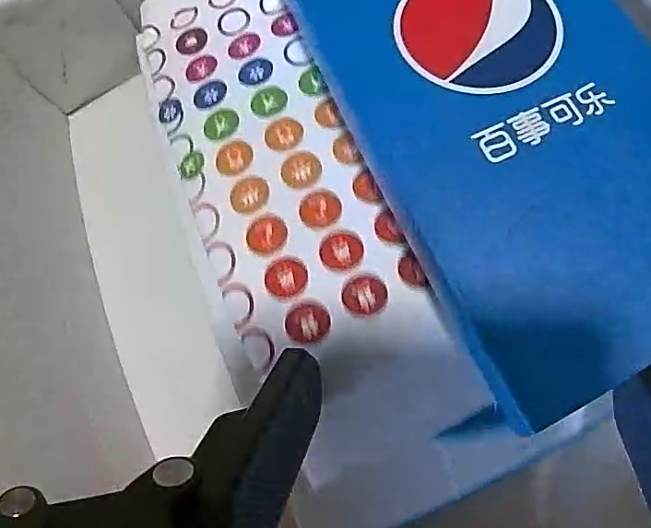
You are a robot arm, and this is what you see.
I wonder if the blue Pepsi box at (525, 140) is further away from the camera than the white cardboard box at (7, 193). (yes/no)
No
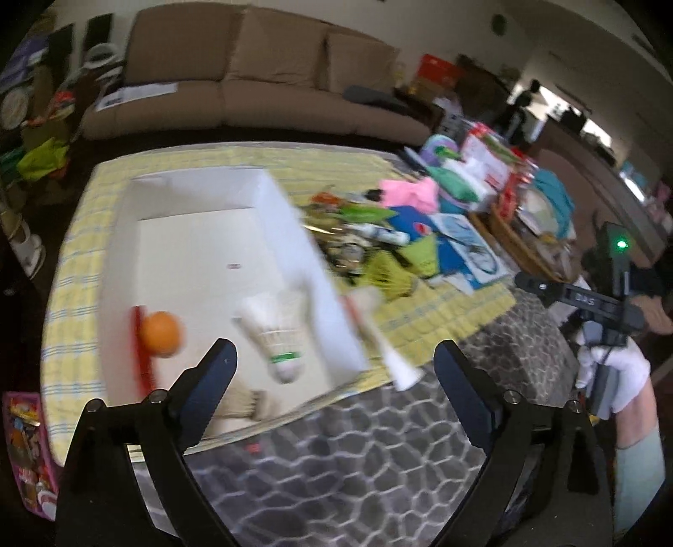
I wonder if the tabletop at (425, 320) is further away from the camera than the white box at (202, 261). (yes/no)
Yes
